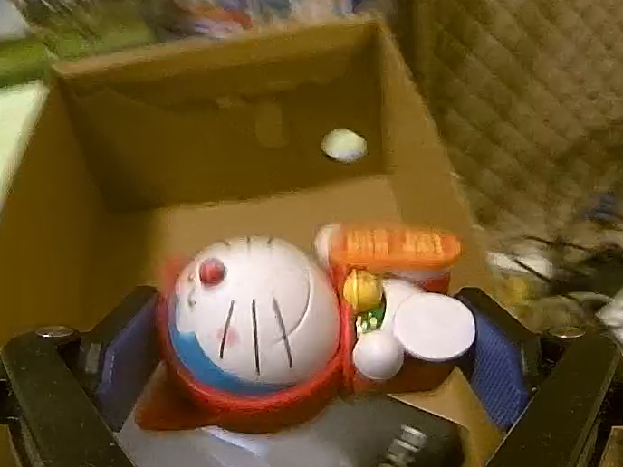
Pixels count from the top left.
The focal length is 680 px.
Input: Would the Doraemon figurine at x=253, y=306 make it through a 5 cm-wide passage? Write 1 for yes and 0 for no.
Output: 1
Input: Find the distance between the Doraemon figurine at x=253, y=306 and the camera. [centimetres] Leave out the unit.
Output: 11.7
